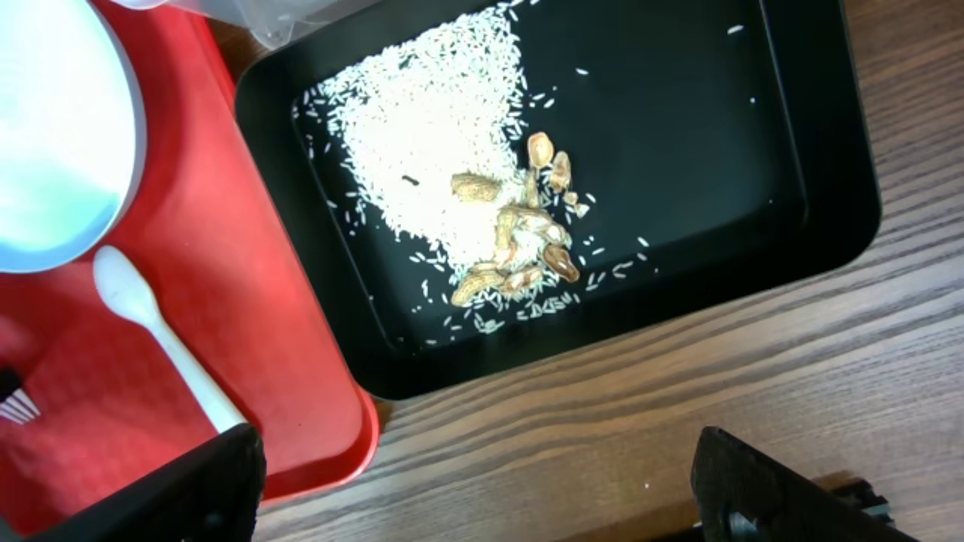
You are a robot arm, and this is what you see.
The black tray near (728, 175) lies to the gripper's right.
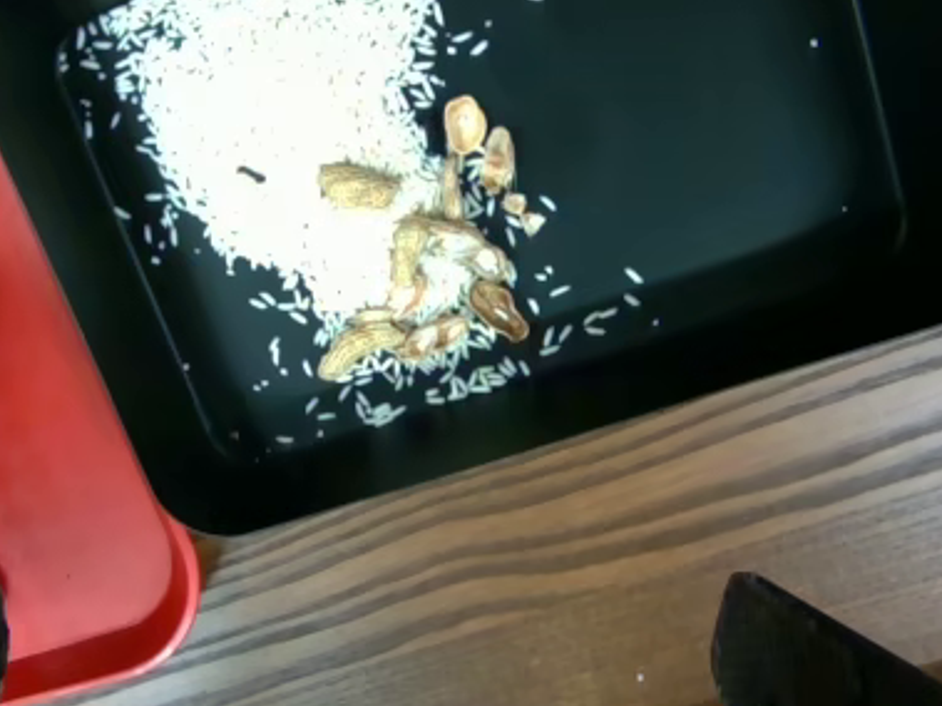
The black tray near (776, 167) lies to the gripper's right.
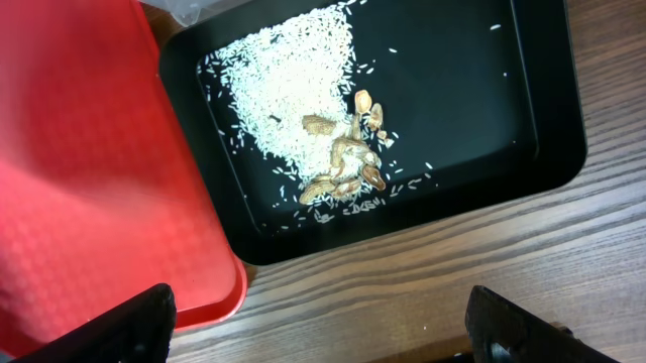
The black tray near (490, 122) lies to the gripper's right.
